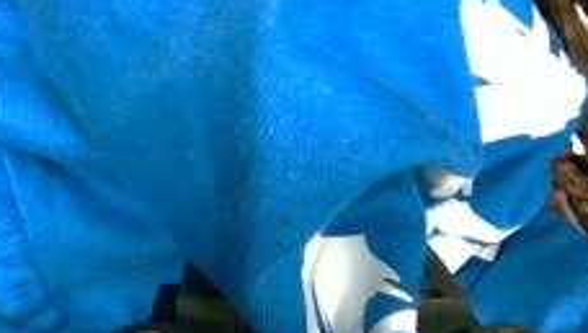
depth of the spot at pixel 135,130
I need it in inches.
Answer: 3.0in
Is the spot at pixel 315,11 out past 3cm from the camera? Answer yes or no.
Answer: Yes
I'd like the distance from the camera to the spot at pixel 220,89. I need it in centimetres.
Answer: 6.9cm
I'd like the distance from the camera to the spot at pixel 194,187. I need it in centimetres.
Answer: 7.5cm
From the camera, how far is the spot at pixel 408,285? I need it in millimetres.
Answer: 75mm
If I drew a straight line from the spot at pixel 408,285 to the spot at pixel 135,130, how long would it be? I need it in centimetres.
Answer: 4.3cm
